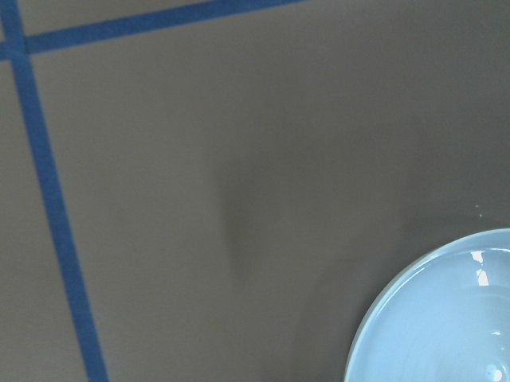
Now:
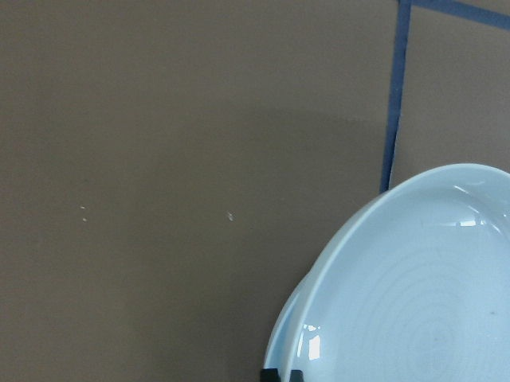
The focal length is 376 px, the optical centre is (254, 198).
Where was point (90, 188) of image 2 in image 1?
[467, 186]
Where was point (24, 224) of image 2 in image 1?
[431, 230]
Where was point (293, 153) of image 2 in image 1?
out of view
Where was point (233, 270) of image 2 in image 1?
out of view
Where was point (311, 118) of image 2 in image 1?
out of view
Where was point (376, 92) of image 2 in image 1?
out of view
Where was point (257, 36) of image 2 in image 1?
out of view
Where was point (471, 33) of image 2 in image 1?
out of view
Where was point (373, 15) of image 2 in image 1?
out of view
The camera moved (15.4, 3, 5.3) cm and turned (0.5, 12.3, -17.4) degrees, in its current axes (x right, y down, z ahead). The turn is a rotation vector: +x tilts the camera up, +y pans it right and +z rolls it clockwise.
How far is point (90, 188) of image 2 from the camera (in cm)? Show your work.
In image 1: (467, 186)
Lens distortion: small
Without the rotation = (467, 186) rotated by (-0.5, -12.3, 17.4) degrees = (366, 237)
Shift in x = 366 - 90 = 276 px
Pixels from centre = 366 - 254 = 112 px
Depth = (focal length * move right - pixels from centre * move ahead) / shift = (376 * 15.4 - 112 * 5.3) / 276 = (5790.4 - 593.6) / 276 = 5196.8 / 276 = 18.8 cm
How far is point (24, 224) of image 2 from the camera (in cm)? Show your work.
In image 1: (431, 230)
Lens distortion: small
Without the rotation = (431, 230) rotated by (-0.5, -12.3, 17.4) degrees = (325, 267)
Shift in x = 325 - 24 = 301 px
Pixels from centre = 325 - 254 = 71 px
Depth = (focal length * move right - pixels from centre * move ahead) / shift = (376 * 15.4 - 71 * 5.3) / 301 = (5790.4 - 376.3) / 301 = 5414.1 / 301 = 18.0 cm
